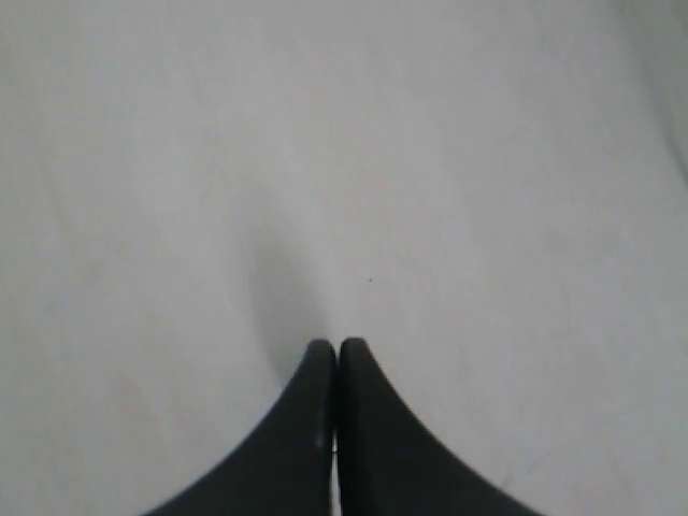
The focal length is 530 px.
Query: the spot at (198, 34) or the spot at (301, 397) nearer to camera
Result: That would be the spot at (301, 397).
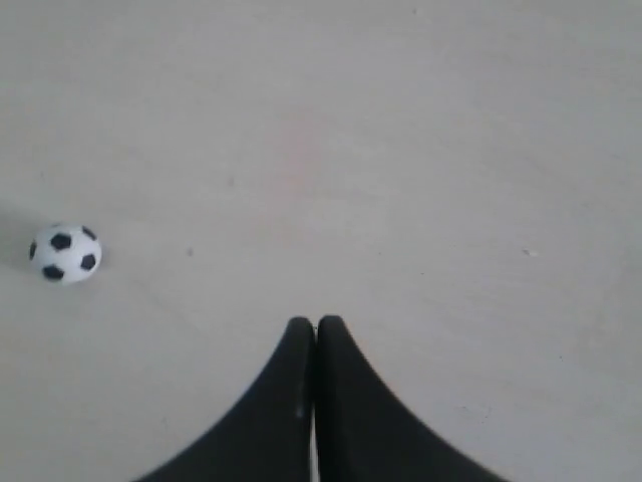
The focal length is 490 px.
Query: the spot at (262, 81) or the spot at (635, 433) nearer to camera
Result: That would be the spot at (635, 433).
